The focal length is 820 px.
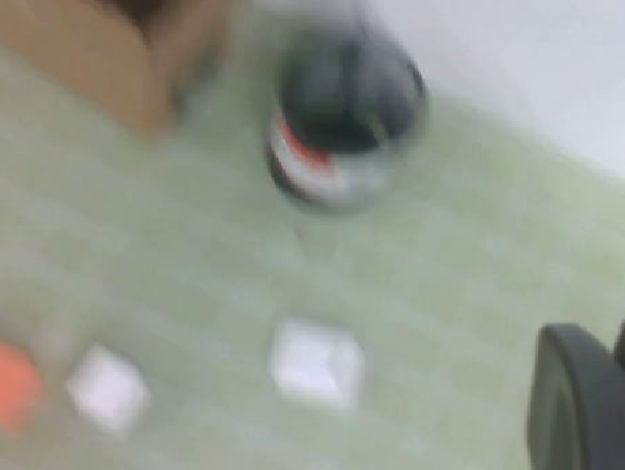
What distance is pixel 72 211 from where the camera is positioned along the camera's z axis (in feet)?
1.92

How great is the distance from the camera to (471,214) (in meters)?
0.67

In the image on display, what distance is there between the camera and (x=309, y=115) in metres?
0.62

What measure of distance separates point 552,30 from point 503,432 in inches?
11.39

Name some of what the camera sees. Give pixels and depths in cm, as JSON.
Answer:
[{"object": "cup", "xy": [338, 124], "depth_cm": 62.1}]

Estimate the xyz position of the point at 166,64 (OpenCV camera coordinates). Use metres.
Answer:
(-0.103, -0.121, 0.577)

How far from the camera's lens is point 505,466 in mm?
583

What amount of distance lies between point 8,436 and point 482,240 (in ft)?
1.24

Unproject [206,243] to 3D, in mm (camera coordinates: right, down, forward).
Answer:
(-78, 6, 600)

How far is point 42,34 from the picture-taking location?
0.59m

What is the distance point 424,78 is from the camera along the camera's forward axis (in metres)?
0.69

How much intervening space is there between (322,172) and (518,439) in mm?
237

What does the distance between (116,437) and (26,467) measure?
56mm

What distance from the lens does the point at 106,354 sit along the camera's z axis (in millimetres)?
543

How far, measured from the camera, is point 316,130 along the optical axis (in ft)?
2.02
